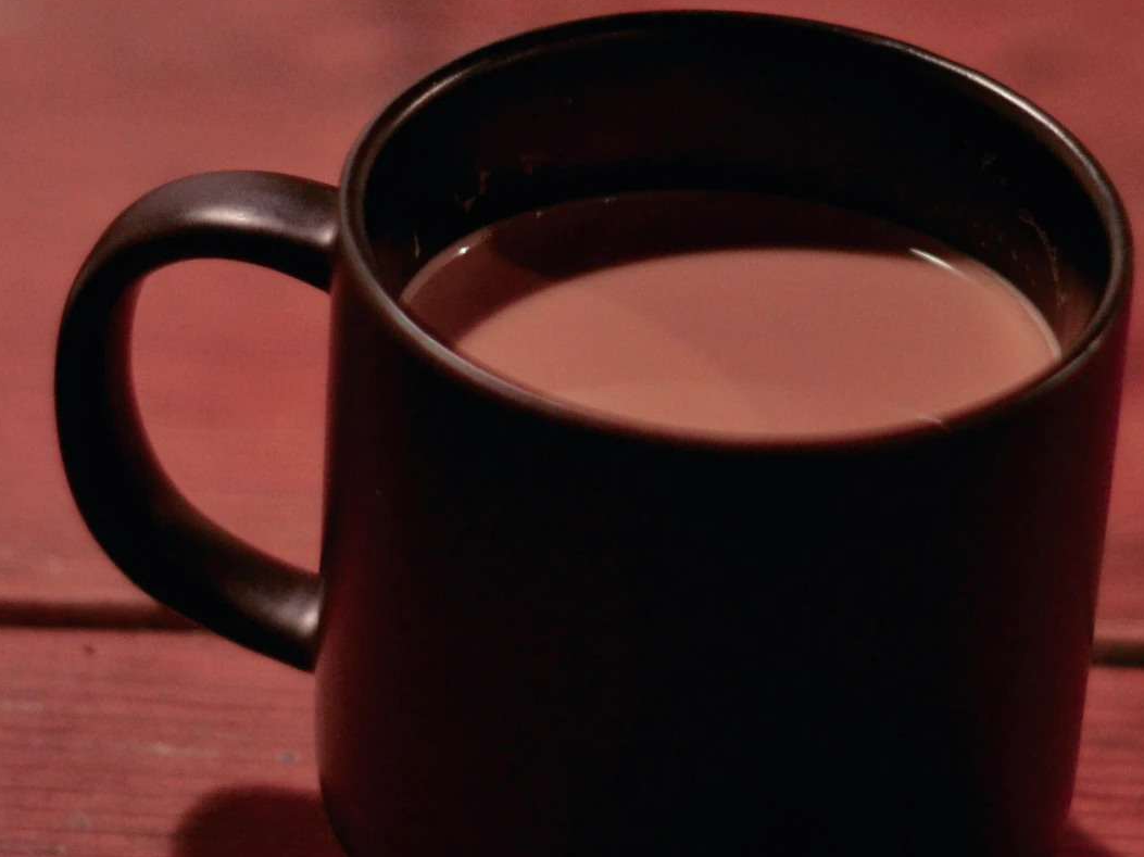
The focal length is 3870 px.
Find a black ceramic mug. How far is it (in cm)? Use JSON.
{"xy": [648, 581], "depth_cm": 39.0}
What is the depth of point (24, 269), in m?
0.58
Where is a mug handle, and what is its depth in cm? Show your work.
Location: (114, 410)
Opposite edges: (186, 175), (186, 614)
Apparent span = 614 - 175 = 439 px
Real span: about 5.0 cm
Depth = focal length * real span / apparent span = 3870 * 5.0 / 439 = 44.1 cm
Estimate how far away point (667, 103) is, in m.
0.47
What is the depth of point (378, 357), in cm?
40.5
